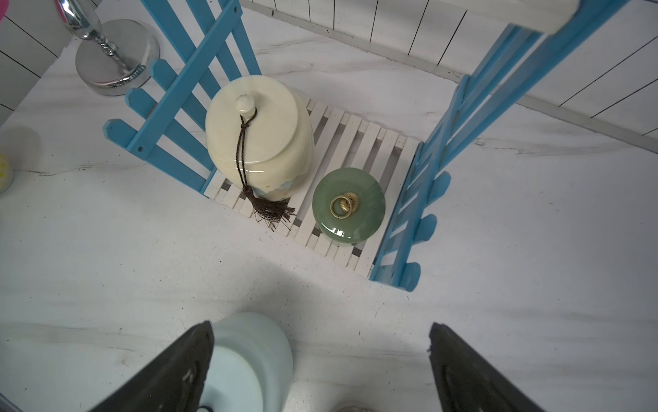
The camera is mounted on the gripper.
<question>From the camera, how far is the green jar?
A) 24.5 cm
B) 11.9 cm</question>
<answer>A) 24.5 cm</answer>
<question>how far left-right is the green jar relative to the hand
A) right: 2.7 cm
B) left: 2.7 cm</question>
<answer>A) right: 2.7 cm</answer>
